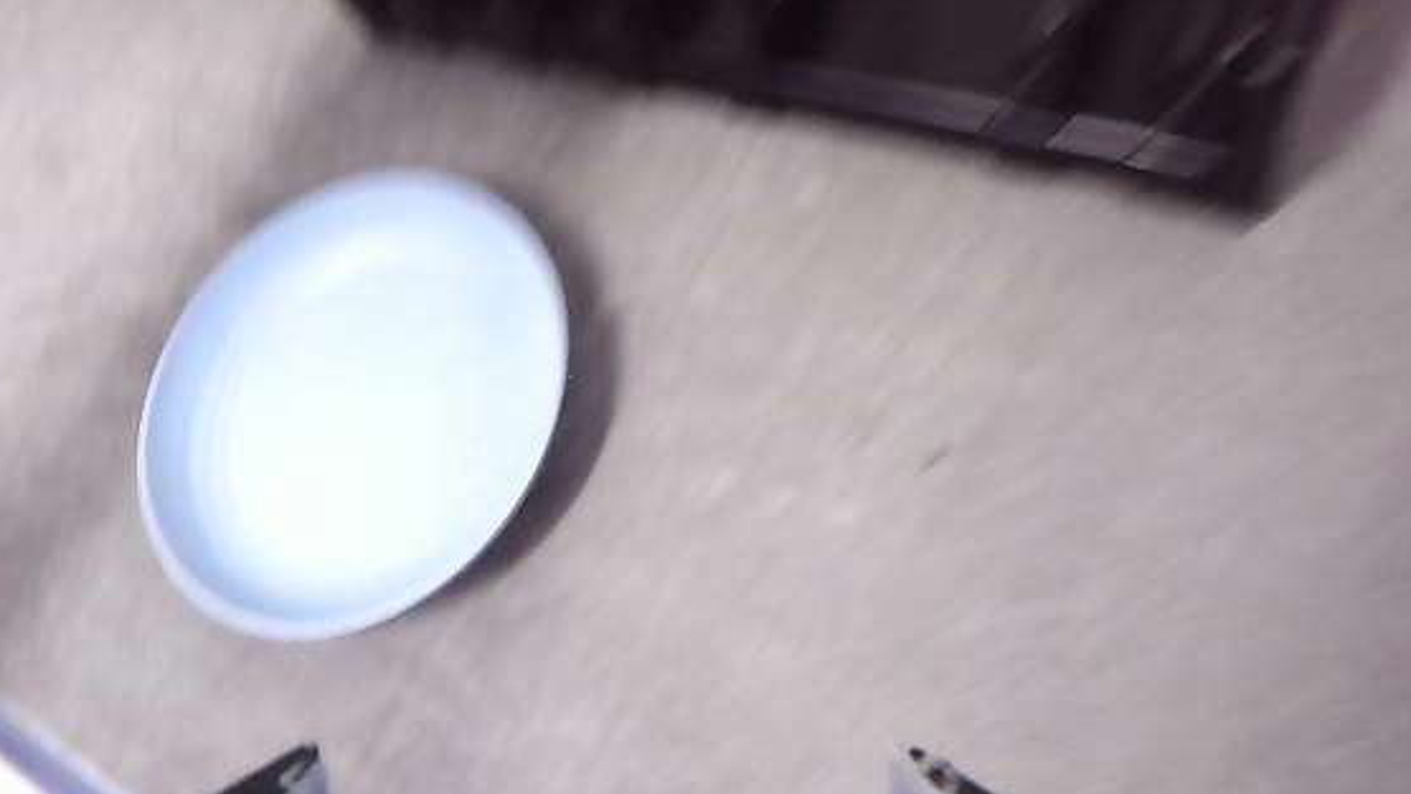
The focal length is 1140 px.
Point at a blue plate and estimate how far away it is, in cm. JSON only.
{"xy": [356, 404], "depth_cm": 48.6}
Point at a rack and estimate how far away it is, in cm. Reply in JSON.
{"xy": [861, 24], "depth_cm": 44.5}
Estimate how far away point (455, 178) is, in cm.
50.6
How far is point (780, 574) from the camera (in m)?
0.40
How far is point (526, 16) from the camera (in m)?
0.48
